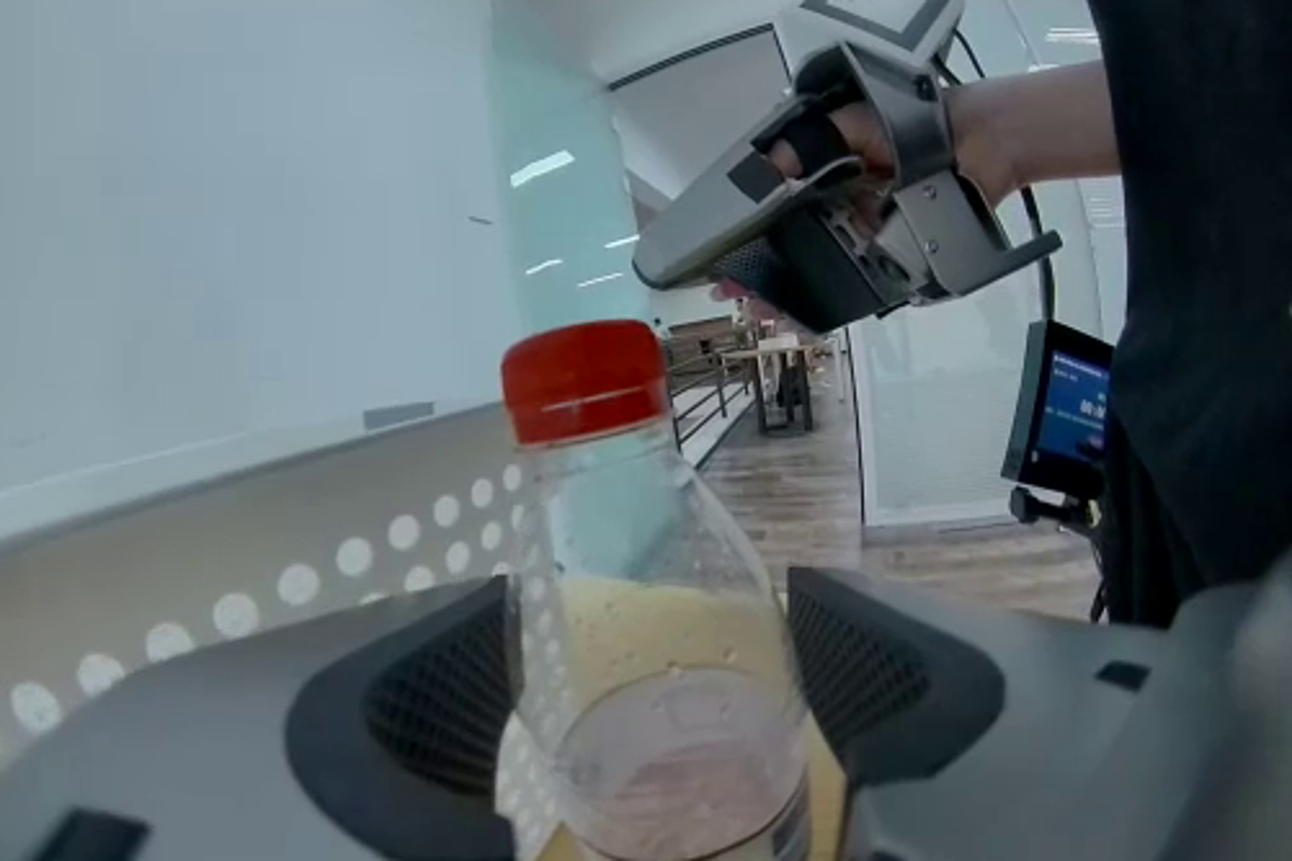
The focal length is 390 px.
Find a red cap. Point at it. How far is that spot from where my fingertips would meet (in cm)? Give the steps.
Where the fingertips would meet: pixel (682, 563), depth: about 11.0 cm
Red cap: pixel (589, 377), depth: about 7.6 cm
Forward = object depth - fingertip depth = 7.6 - 11.0 = -3.4 cm
Right of the fingertips: about -2.1 cm
Down from the fingertips: about -5.5 cm
Total distance = sqrt(forward^2 + right^2 + down^2) = sqrt((-3.4)^2 + (-2.1)^2 + (-5.5)^2) = 6.8 cm
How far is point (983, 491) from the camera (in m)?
1.356
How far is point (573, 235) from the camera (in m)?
1.439
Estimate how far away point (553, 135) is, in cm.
137.0
